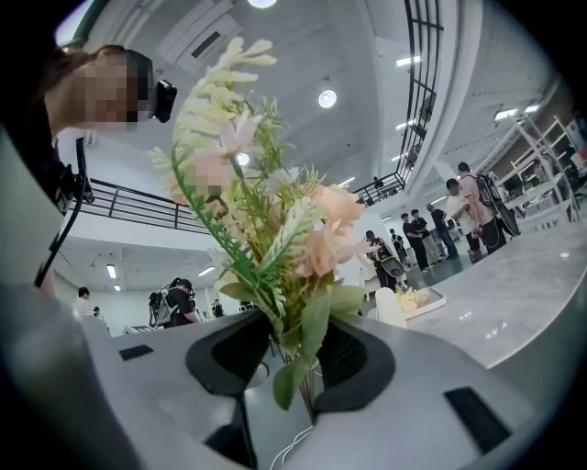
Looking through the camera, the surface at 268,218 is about 0.11 m away.
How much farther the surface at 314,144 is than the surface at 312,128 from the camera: 0.61 m.
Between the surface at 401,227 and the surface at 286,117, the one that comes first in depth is the surface at 286,117.
